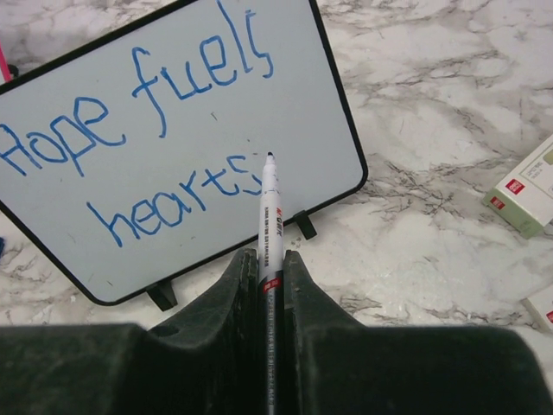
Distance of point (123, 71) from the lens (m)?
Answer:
About 0.278 metres from the camera.
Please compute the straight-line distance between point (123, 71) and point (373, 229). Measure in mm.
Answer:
My estimate is 266 millimetres.
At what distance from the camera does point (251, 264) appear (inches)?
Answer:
Maybe 4.6 inches.
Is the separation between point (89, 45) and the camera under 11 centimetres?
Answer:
no
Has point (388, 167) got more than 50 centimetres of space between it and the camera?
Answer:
no
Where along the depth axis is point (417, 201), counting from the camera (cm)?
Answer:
Approximately 38.4 centimetres.
